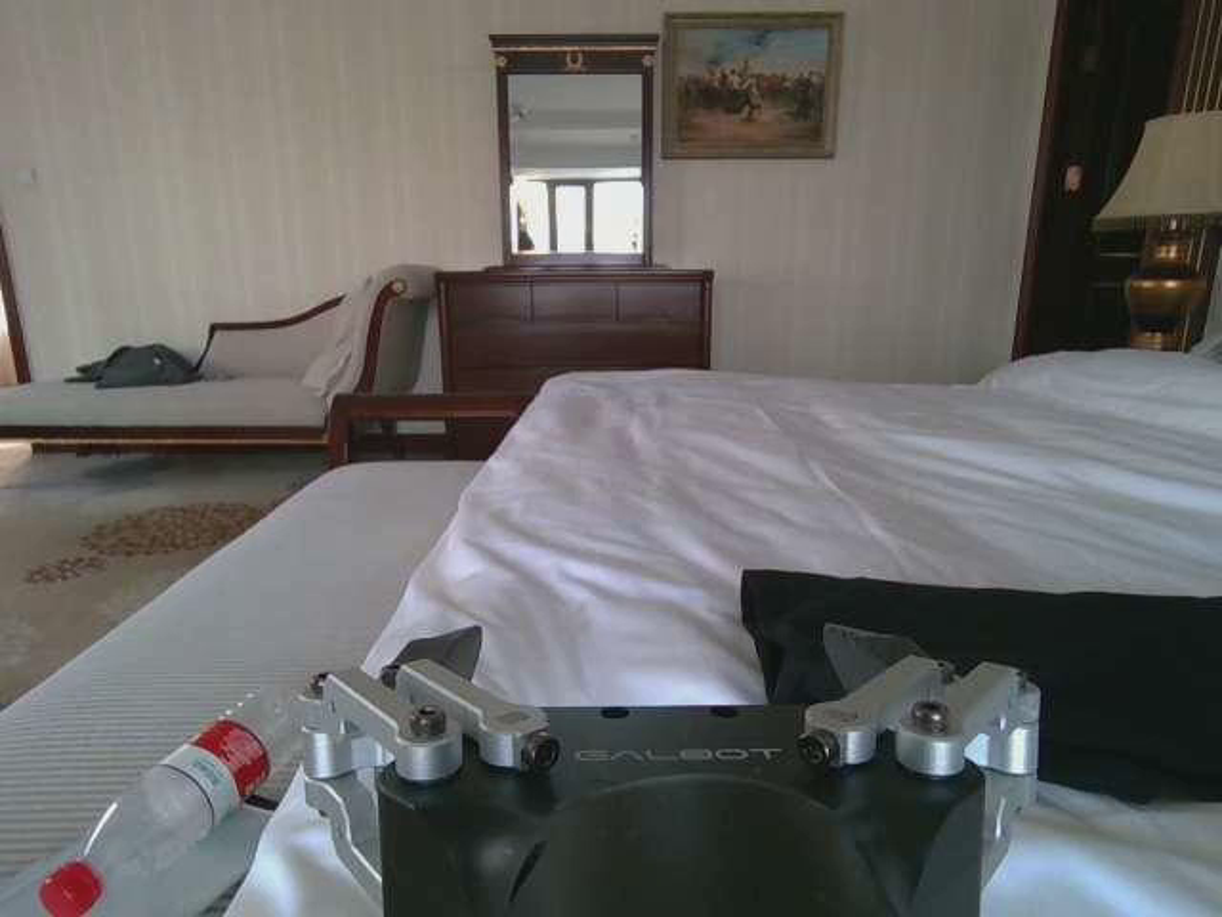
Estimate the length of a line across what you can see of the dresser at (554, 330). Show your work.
True size ≈ 114.2 cm
Edge pixels: (440, 330), (709, 330)
Size in pixels = 709 − 440 = 269 px
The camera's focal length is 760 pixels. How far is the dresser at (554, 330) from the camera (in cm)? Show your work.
Distance = focal length × true size ÷ size in pixels = 760 × 114.2 ÷ 269 = 322.6 cm
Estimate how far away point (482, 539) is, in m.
0.69
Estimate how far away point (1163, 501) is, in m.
0.81
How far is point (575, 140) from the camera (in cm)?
340.6
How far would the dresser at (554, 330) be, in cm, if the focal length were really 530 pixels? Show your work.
Distance = focal length × true size ÷ size in pixels = 530 × 114.2 ÷ 269 = 225.0 cm
